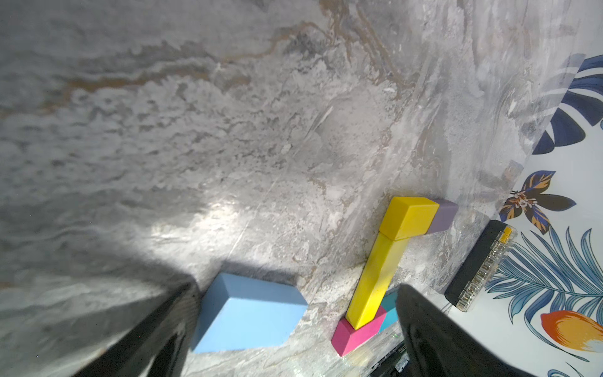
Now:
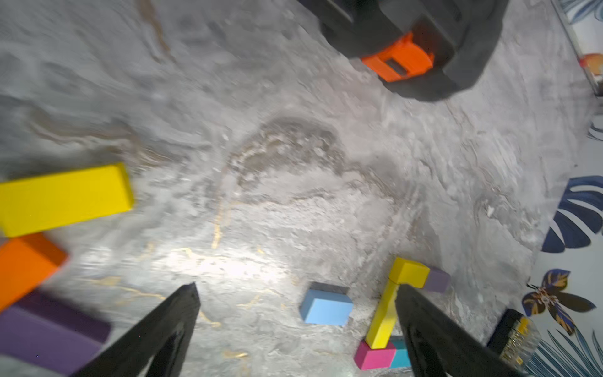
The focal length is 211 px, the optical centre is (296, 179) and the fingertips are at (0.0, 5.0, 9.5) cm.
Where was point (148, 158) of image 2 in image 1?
out of view
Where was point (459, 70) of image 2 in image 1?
out of view
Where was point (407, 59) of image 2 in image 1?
out of view
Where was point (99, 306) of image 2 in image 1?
out of view
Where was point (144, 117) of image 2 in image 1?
out of view
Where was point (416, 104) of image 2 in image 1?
out of view
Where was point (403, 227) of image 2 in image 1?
[408, 146]
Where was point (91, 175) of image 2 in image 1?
out of view
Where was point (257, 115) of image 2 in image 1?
out of view
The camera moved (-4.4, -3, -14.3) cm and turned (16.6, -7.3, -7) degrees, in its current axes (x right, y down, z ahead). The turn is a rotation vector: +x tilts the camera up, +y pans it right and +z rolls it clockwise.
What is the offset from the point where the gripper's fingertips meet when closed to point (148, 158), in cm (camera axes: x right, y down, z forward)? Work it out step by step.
In image 1: out of view, so can't triangulate
Estimated depth: about 15.2 cm
Right of the camera = (x - centre x) * depth / focal length = (148 - 296) * 15.2 / 211 = -10.7 cm
Down from the camera = (y - centre y) * depth / focal length = (158 - 179) * 15.2 / 211 = -1.5 cm
From the fingertips = (right, down, depth) - fingertips = (-10.7, -1.5, 15.2) - (0.0, 5.0, 9.5) = (-10.7, -6.5, 5.7) cm
Between the fingers? no
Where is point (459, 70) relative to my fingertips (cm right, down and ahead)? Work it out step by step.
In image 1: out of view, so can't triangulate
Estimated depth: about 16.1 cm
Right of the camera: about 12.5 cm
Down from the camera: about -7.8 cm
From the fingertips = (right, down, depth) - fingertips = (12.5, -7.8, 16.1) - (0.0, 5.0, 9.5) = (12.5, -12.8, 6.6) cm
Between the fingers? no
